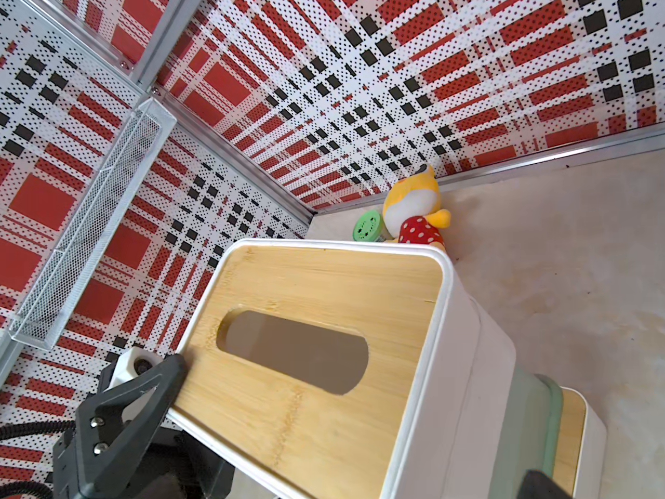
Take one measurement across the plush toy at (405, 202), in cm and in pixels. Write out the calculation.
True size ≈ 9.3 cm
Edges: (385, 199), (440, 207)
Size in pixels = √((440 - 385)² + (207 - 199)²) = 56 px
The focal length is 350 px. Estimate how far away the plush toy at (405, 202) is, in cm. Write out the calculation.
Depth = focal length · true size / size in pixels = 350 · 9.3 / 56 = 58.1 cm
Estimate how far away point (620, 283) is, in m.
0.39
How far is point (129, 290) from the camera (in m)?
0.72
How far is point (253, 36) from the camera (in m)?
0.54
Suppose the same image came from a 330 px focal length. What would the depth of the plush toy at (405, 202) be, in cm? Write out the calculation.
Depth = focal length · true size / size in pixels = 330 · 9.3 / 56 = 54.8 cm
